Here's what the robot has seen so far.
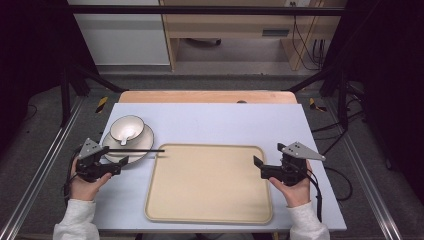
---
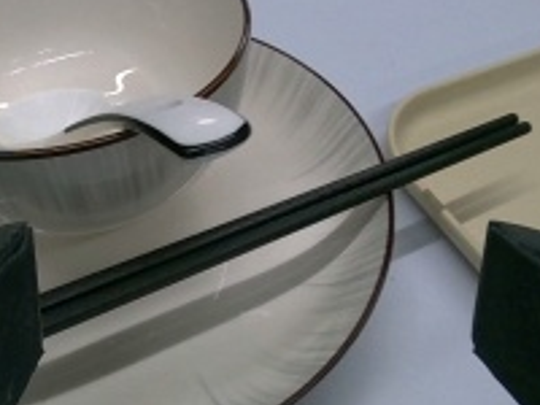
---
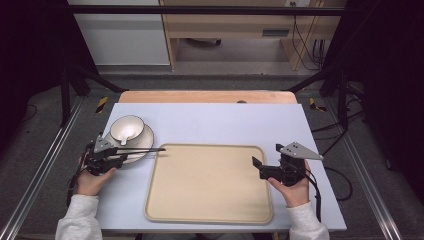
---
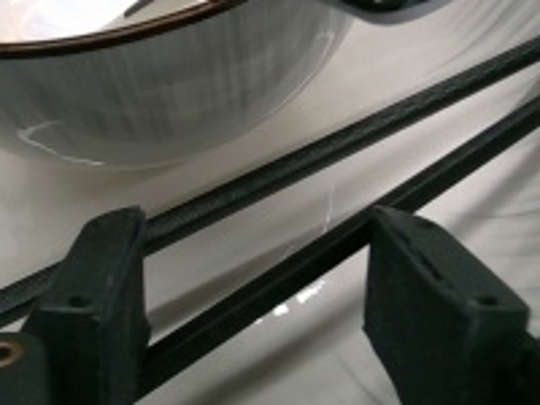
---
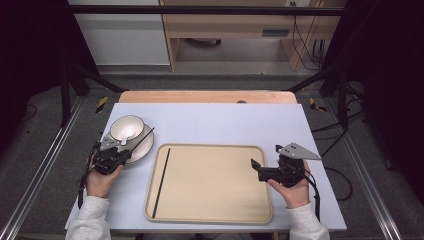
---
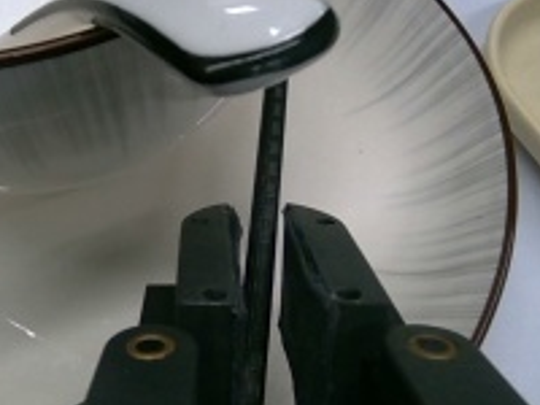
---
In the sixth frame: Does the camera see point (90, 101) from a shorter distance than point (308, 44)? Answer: No
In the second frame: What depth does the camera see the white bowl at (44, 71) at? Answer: ~212 mm
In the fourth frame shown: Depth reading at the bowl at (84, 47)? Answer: ~83 mm
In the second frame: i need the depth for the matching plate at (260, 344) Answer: ~177 mm
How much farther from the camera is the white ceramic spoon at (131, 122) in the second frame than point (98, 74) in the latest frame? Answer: 47 mm
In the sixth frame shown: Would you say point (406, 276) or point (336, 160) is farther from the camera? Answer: Point (336, 160)
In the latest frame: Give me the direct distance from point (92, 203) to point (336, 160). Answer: ~61 mm
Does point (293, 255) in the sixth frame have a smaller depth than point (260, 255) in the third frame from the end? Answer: Yes
